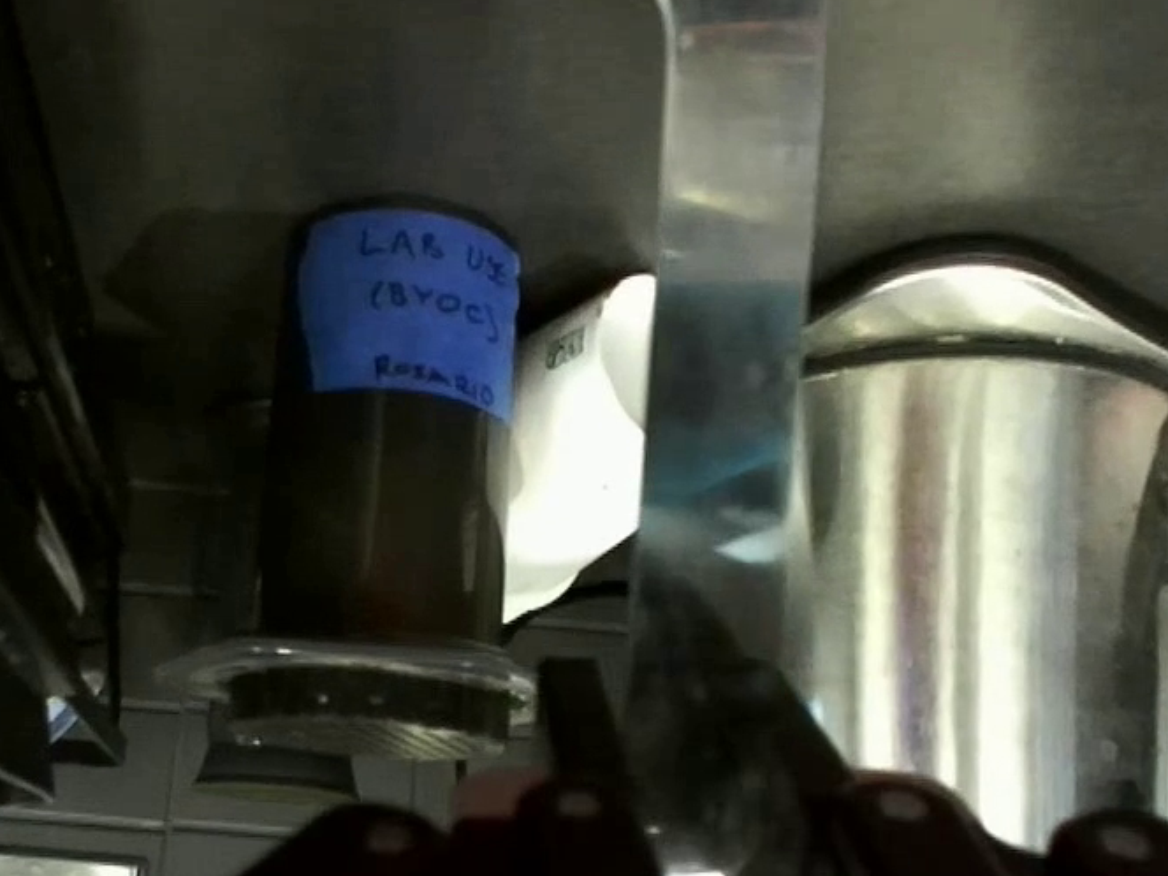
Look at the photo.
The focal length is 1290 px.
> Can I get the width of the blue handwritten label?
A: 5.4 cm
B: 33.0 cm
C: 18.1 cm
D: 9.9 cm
A: 5.4 cm
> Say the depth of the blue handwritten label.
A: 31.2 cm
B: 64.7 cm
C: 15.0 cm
A: 31.2 cm
